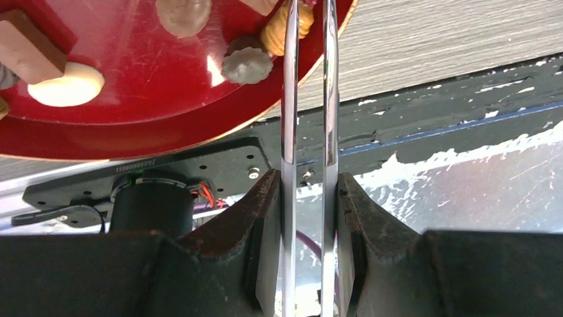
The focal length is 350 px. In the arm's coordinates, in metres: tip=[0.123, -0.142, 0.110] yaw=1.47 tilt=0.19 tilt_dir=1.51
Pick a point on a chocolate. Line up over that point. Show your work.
Chocolate: at (6, 34)
Where the gripper would land: (281, 59)
Gap right in the picture ≈ -0.129 m
Gap up in the picture ≈ 0.032 m
Picture right, in the arm's axes = (cos(yaw), sin(yaw)) = (cos(1.47), sin(1.47)) = (0.101, 0.995)
Picture up, in the arm's axes = (-sin(yaw), cos(yaw)) = (-0.995, 0.101)
Move = gap right × picture right + gap up × picture up = -0.129 × (0.101, 0.995) + 0.032 × (-0.995, 0.101) = (-0.045, -0.125) m
Target = tip + move = (0.123, -0.142) + (-0.045, -0.125) = (0.078, -0.267) m
Length of the move = √((-0.045)² + (-0.125)²) = 0.133 m
Lined up before the move (within 0.02 m)? 0.133 ≥ 0.02, so no
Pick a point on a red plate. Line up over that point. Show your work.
Red plate: at (166, 107)
Where the gripper would land: (281, 59)
Gap right in the picture ≈ -0.080 m
Gap up in the picture ≈ -0.043 m
Picture right, in the arm's axes = (cos(yaw), sin(yaw)) = (cos(1.47), sin(1.47)) = (0.101, 0.995)
Picture up, in the arm's axes = (-sin(yaw), cos(yaw)) = (-0.995, 0.101)
Move = gap right × picture right + gap up × picture up = -0.080 × (0.101, 0.995) + (-0.043) × (-0.995, 0.101) = (0.035, -0.084) m
Target = tip + move = (0.123, -0.142) + (0.035, -0.084) = (0.158, -0.226) m
Length of the move = √(0.035² + (-0.084)²) = 0.091 m
Lined up before the move (within 0.02 m)? 0.091 ≥ 0.02, so no
